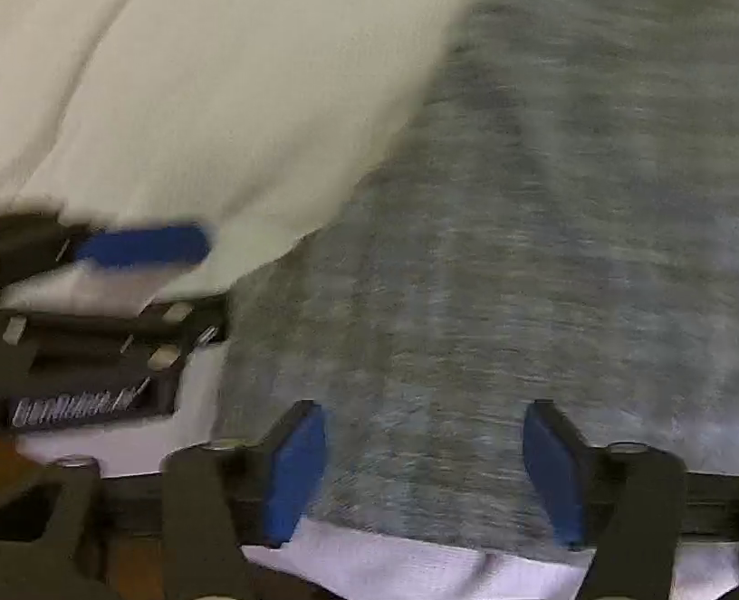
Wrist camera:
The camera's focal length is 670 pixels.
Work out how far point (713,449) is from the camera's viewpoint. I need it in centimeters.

17.7

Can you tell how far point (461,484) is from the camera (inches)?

7.4

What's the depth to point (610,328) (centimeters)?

19.5

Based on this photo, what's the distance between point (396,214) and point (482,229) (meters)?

0.029

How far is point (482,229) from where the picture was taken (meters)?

0.215

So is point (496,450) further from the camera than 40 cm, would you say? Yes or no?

No.

